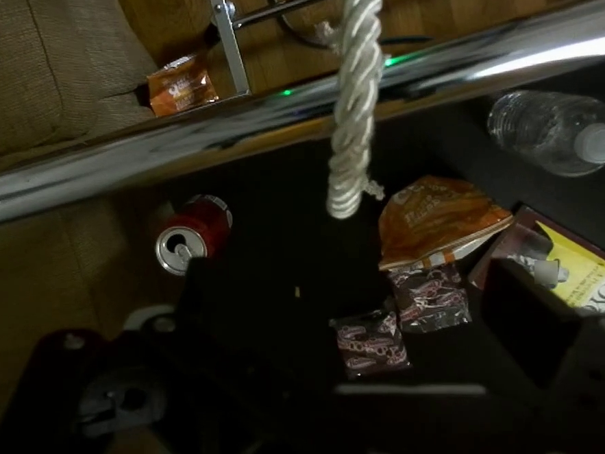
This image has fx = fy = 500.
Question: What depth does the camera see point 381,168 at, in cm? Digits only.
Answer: 59.0

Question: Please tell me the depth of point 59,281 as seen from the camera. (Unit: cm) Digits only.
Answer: 63.1

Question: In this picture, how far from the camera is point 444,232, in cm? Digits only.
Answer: 49.7

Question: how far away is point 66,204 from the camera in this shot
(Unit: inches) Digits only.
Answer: 7.6

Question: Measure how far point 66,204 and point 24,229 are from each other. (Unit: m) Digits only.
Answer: 0.497

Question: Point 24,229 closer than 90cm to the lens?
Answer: yes

